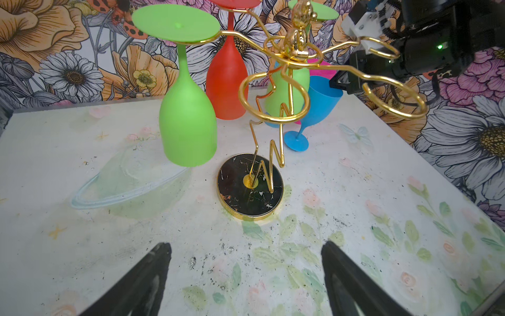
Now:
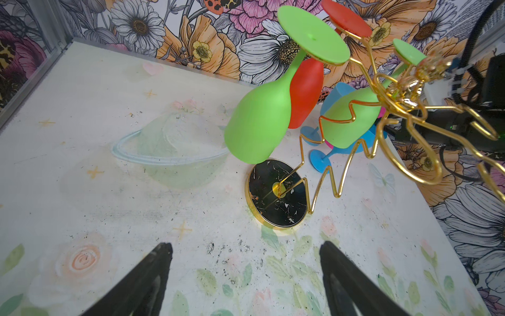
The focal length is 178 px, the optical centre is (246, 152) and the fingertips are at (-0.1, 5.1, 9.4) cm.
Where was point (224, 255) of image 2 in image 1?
[208, 265]
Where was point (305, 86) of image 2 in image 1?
[227, 74]
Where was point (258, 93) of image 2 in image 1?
[168, 97]
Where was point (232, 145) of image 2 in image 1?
[171, 154]
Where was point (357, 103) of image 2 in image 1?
[272, 72]
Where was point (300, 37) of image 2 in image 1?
[164, 31]
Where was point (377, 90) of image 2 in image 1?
[267, 53]
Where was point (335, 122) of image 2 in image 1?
[264, 97]
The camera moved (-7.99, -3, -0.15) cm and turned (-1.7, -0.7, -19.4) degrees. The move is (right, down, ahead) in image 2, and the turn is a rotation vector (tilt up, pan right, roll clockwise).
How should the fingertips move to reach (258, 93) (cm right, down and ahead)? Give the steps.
Match in image 1: (168, 97)
Lens distortion: small
Corrected for the turn = (168, 97) rotated by (1.7, 0.7, 19.4) degrees = (193, 69)
Shift in x = 193 - 258 = -65 px
Pixels from centre = 193 - 246 = -53 px
Depth = (focal length × move right - pixels from centre × move ahead) / shift = (178 × (-7.99) - (-53) × (-0.15)) / (-65) = (-1422.22 - 7.95) / (-65) = -1430.17 / (-65) = 22.0 cm
Right of the camera ≈ 1.5 cm
Down from the camera ≈ -6.7 cm
Offset = (right, down, depth) - fingertips = (1.5, -6.7, 22.0) - (-0.1, 5.1, 9.4) = (1.6, -11.8, 12.6) cm
Between the fingers? no
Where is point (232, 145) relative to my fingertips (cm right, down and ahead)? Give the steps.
Match in image 1: (171, 154)
Lens distortion: small
Corrected for the turn = (171, 154) rotated by (1.7, 0.7, 19.4) degrees = (178, 124)
Shift in x = 178 - 232 = -54 px
Pixels from centre = 178 - 246 = -68 px
Depth = (focal length × move right - pixels from centre × move ahead) / shift = (178 × (-7.99) - (-68) × (-0.15)) / (-54) = (-1422.22 - 10.2) / (-54) = -1432.42 / (-54) = 26.5 cm
Right of the camera ≈ -2.0 cm
Down from the camera ≈ -0.9 cm
Offset = (right, down, depth) - fingertips = (-2.0, -0.9, 26.5) - (-0.1, 5.1, 9.4) = (-1.9, -6.0, 17.1) cm
Between the fingers? no
